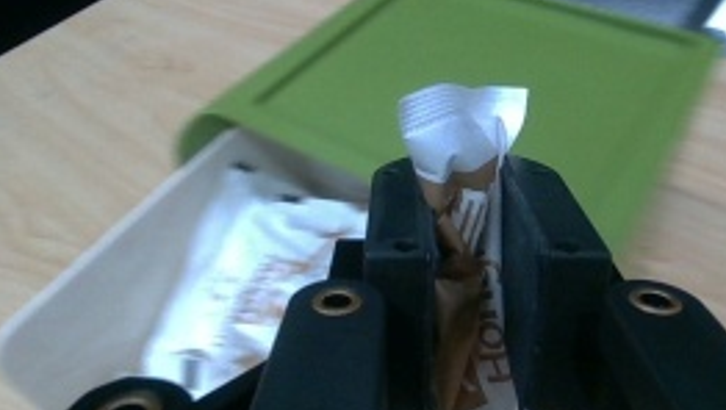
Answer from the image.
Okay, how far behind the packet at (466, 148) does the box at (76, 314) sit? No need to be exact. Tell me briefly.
9 centimeters, approximately.
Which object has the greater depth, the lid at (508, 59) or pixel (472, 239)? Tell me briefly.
Looks like the lid at (508, 59).
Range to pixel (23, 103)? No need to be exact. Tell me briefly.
45 centimeters from the camera.
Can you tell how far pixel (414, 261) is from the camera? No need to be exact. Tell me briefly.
Its depth is about 8 centimeters.
